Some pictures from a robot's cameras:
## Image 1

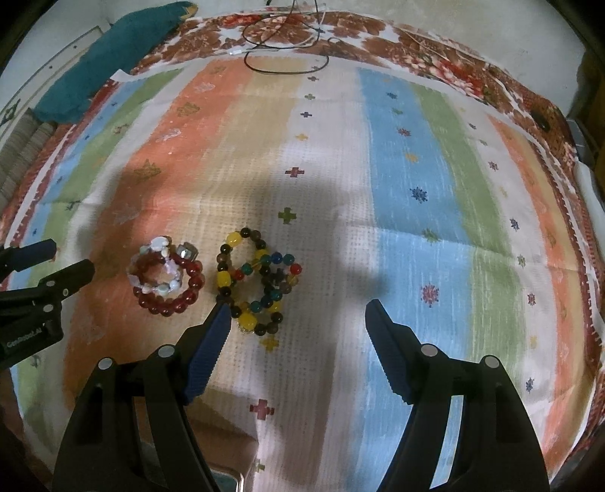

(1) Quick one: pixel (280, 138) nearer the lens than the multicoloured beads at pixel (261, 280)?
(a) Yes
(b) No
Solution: b
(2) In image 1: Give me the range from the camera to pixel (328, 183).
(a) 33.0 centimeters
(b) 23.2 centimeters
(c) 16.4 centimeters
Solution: b
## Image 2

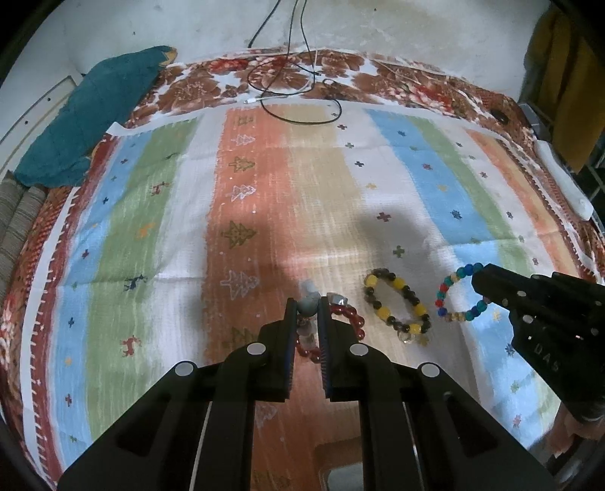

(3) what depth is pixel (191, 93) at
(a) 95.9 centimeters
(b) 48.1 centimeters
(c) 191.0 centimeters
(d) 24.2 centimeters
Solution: b
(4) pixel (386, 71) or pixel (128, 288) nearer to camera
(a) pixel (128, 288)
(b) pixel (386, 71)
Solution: a
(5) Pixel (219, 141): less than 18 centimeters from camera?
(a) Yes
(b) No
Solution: b
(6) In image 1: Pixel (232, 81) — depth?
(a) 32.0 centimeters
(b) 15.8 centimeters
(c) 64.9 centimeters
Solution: a
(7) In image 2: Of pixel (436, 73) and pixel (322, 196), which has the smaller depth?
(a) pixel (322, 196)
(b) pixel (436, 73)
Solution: a
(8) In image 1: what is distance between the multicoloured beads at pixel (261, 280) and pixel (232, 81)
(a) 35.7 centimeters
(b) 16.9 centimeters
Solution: a
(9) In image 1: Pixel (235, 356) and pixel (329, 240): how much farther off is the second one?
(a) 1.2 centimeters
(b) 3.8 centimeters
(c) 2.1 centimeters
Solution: b
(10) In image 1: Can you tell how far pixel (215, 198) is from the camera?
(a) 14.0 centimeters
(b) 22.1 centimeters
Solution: b
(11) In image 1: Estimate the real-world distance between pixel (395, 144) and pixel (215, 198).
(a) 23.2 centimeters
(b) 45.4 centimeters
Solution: a
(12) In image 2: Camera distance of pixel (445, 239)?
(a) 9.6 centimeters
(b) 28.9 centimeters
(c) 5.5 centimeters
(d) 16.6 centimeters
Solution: b
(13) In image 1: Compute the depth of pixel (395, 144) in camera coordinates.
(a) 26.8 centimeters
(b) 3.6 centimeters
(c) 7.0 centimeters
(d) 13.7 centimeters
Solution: a
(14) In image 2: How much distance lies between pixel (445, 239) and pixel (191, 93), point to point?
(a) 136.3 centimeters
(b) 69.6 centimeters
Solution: b
